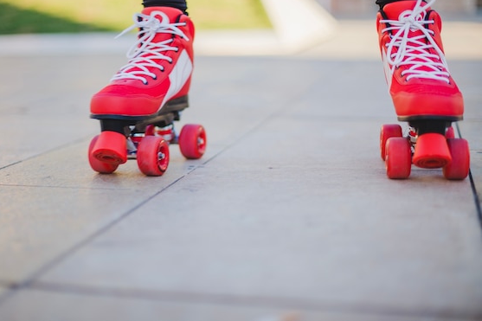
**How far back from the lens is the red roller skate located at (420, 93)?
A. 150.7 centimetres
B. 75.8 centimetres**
A. 150.7 centimetres

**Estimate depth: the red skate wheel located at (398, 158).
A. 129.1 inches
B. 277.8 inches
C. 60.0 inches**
C. 60.0 inches

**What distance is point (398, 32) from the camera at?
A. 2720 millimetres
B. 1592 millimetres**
B. 1592 millimetres

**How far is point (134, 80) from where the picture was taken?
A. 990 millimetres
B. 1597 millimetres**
B. 1597 millimetres

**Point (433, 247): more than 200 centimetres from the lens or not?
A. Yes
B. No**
B. No

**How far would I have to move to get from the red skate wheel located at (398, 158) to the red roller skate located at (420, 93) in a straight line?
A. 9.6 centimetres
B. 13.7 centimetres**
A. 9.6 centimetres

